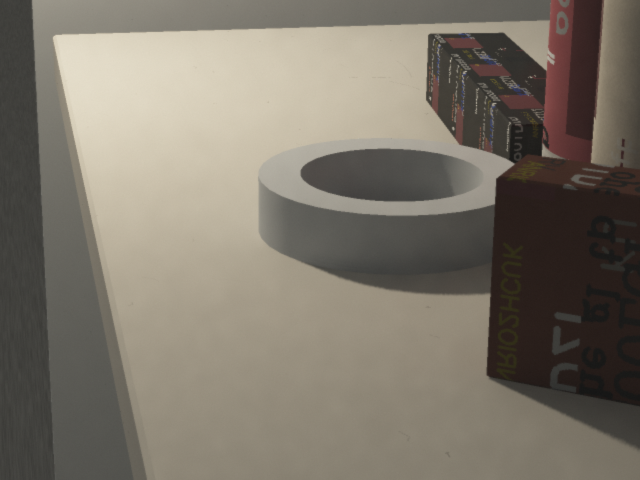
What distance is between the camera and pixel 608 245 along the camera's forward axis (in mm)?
487

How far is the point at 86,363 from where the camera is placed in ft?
3.903

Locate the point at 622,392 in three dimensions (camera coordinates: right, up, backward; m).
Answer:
(0.095, -0.048, -0.499)

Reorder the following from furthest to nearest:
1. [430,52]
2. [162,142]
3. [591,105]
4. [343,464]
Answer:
[430,52]
[162,142]
[591,105]
[343,464]

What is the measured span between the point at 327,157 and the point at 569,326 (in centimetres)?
20.4

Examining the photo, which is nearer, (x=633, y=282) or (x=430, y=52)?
(x=633, y=282)

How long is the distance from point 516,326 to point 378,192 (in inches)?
7.76

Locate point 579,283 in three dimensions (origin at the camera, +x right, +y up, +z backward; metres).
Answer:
(0.081, -0.014, -0.495)

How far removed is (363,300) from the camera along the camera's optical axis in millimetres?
583

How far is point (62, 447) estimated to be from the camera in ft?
3.963

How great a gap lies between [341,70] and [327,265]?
340mm

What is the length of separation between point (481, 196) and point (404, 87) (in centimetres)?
28.3

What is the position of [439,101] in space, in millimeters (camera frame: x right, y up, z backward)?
(63, 73, -831)

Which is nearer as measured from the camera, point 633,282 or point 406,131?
point 633,282

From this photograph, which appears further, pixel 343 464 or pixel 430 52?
pixel 430 52

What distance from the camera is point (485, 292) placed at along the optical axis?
59.3 cm

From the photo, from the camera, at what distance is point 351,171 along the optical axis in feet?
2.262

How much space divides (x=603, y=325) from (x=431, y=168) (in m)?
0.204

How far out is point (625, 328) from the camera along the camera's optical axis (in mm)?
493

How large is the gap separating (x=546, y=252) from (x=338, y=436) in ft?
0.288

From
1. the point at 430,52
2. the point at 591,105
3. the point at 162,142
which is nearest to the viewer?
the point at 591,105

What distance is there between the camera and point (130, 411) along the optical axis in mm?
506

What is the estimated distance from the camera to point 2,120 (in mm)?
3413
